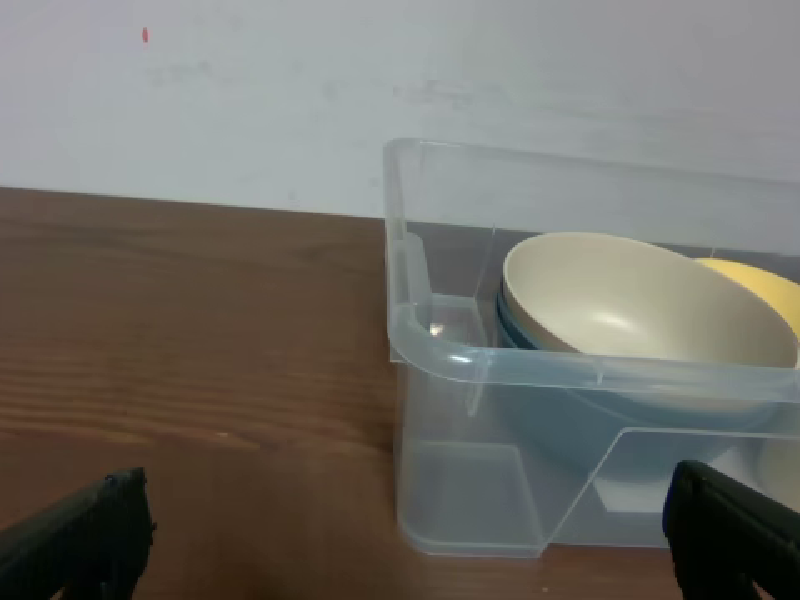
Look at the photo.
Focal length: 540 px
Looking at the image, is the yellow bowl @ 795,302 situated on the gripper's left or right?
=> right
Sideways adjustment for the container @ 495,500? (in centimetres)
=> 4.9 right
Does the robot need to move its hand up or down, as its camera sees things, to point at the container @ 495,500?
=> down
How far ahead along the tool axis is the yellow bowl @ 795,302 from the TCP? (in centimetres)
=> 29.9
